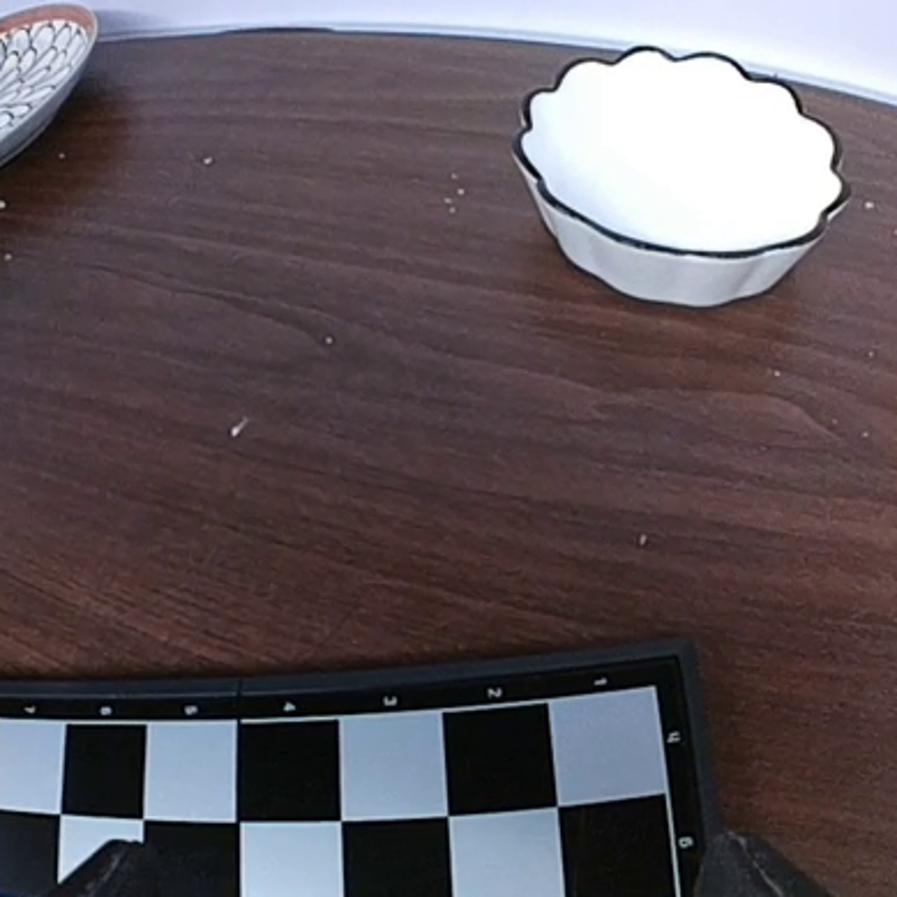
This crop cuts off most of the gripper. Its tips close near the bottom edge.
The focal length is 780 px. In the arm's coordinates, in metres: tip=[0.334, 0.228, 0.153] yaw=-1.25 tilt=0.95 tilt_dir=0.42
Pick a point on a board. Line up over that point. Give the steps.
Board: pixel (462, 845)
Spot straight below the gripper: (494, 886)
Gap right in the picture ≈ -0.009 m
Gap up in the picture ≈ 0.013 m
Picture right, in the arm's axes = (cos(yaw), sin(yaw)) = (cos(-1.25), sin(-1.25)) = (0.315, -0.949)
Picture up, in the arm's axes = (-sin(yaw), cos(yaw)) = (0.949, 0.315)
Move = gap right · picture right + gap up · picture up = -0.009 · (0.315, -0.949) + 0.013 · (0.949, 0.315) = (0.010, 0.013) m
Target = tip + move = (0.334, 0.228) + (0.010, 0.013) = (0.344, 0.241) m
Distance to move = √(0.010² + 0.013²) = 0.016 m
Already lined up (within 0.02 m)? 0.016 < 0.02, so yes
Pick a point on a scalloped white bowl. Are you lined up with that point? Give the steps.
Scalloped white bowl: pixel (681, 176)
Spot straight below the gripper: (494, 886)
Gap right in the picture ≈ 0.103 m
Gap up in the picture ≈ 0.281 m
Picture right, in the arm's axes = (cos(yaw), sin(yaw)) = (cos(-1.25), sin(-1.25)) = (0.315, -0.949)
Picture up, in the arm's axes = (-sin(yaw), cos(yaw)) = (0.949, 0.315)
Move = gap right · picture right + gap up · picture up = 0.103 · (0.315, -0.949) + 0.281 · (0.949, 0.315) = (0.299, -0.009) m
Target = tip + move = (0.334, 0.228) + (0.299, -0.009) = (0.633, 0.219) m
Distance to move = √(0.299² + (-0.009)²) = 0.299 m
Lined up (within 0.02 m)? 0.299 ≥ 0.02, so no
